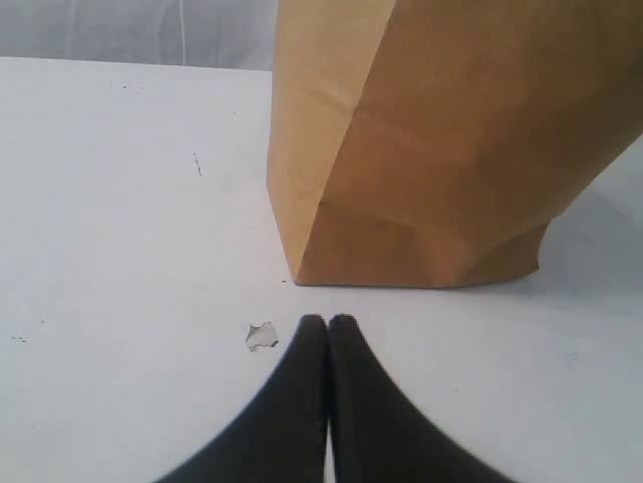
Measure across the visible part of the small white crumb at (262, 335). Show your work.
Physical size: about 1.9 cm
Opposite edges: (246, 339), (275, 333)
Apparent size = sqrt((275 - 246)^2 + (339 - 333)^2) = 30 px
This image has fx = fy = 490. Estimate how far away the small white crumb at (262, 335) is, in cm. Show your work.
Depth = focal length * physical size / apparent size = 490 * 1.9 / 30 = 31.0 cm
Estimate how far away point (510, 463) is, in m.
0.270
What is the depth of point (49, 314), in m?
0.296
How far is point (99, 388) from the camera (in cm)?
26.2
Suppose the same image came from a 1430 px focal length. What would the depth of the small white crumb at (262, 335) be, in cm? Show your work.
Depth = focal length * physical size / apparent size = 1430 * 1.9 / 30 = 90.6 cm
